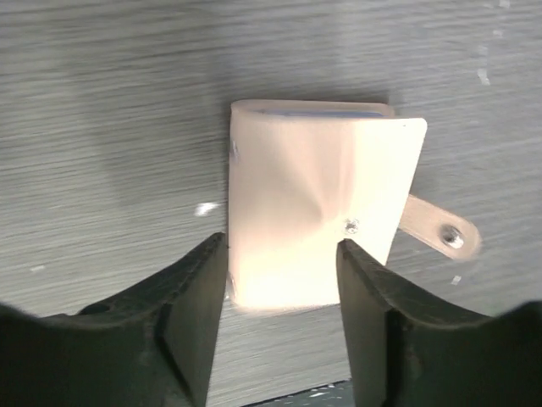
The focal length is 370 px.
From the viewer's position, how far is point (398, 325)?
2.54 inches

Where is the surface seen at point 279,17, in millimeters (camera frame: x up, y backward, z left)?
(69, -135, -3)

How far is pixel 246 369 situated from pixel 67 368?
231mm

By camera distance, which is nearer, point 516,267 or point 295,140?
point 295,140

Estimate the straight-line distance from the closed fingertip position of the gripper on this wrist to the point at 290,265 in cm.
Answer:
2.8

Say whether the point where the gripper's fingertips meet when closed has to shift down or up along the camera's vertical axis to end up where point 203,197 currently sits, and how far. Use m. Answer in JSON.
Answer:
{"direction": "up", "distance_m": 0.020}

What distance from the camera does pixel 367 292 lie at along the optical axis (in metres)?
0.09

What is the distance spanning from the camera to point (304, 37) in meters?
0.14

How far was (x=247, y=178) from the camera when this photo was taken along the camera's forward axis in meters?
0.15

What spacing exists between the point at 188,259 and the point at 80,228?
8.0 centimetres

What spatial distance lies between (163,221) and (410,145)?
0.12m

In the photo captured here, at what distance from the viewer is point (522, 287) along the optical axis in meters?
0.28

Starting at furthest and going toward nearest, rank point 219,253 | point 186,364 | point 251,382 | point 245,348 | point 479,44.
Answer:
point 251,382
point 245,348
point 479,44
point 219,253
point 186,364

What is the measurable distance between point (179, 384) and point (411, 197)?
0.472 feet

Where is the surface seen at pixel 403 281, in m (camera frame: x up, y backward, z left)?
(-0.021, -0.096, -0.036)

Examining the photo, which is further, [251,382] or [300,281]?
[251,382]

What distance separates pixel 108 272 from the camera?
0.18 m

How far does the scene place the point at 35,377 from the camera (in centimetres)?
4.1

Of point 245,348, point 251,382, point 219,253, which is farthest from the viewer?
point 251,382

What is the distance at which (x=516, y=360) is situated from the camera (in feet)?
0.12

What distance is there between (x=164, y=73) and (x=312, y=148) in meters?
0.06

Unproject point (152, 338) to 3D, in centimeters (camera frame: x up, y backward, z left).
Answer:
(-2.4, -6.6, 2.1)

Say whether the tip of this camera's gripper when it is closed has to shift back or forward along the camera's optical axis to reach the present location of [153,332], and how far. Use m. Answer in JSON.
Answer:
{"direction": "back", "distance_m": 0.083}

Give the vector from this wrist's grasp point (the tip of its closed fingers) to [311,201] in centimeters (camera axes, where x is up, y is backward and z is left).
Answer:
(1.8, -0.6, -1.3)

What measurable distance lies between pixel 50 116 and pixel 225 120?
65 mm

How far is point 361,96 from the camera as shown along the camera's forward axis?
15.9 cm

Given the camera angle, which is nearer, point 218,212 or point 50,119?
point 50,119
